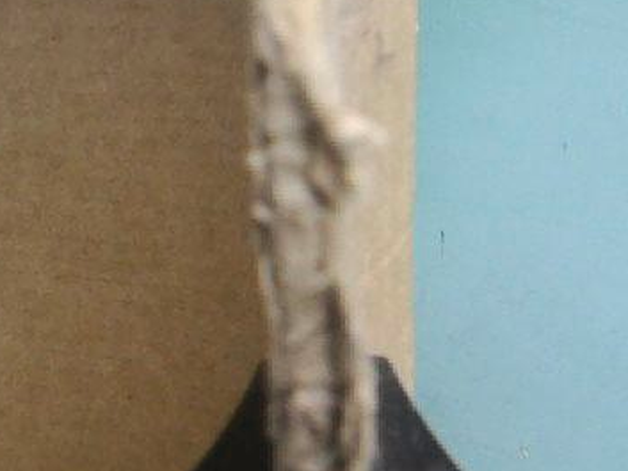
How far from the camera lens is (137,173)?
18.1 cm

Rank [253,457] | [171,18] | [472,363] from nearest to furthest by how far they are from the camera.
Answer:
[253,457]
[171,18]
[472,363]

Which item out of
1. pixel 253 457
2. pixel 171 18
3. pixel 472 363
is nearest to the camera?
pixel 253 457

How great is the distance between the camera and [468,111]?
1.652 ft

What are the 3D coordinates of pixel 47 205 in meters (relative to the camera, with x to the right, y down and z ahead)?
(-0.056, -0.006, 0.183)

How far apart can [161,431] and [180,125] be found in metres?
0.066

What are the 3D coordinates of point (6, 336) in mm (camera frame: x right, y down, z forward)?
(-66, 22, 190)

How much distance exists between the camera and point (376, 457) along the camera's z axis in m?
0.092

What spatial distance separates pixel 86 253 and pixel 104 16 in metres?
0.049

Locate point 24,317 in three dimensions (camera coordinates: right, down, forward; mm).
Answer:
(-62, 17, 189)

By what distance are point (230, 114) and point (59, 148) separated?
36 mm

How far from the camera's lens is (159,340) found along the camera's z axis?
0.187m

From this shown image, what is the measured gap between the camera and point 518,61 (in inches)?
20.22

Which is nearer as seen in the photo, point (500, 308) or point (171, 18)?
point (171, 18)

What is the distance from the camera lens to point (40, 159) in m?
0.181

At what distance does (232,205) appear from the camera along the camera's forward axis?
180 millimetres

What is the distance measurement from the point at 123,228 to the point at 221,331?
30mm

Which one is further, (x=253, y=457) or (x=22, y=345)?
(x=22, y=345)

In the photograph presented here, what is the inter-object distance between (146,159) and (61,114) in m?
0.020

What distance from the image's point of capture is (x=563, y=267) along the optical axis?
18.38 inches

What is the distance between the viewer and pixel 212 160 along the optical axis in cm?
17.9

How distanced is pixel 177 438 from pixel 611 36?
41.7 centimetres

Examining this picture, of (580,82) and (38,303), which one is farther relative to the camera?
(580,82)
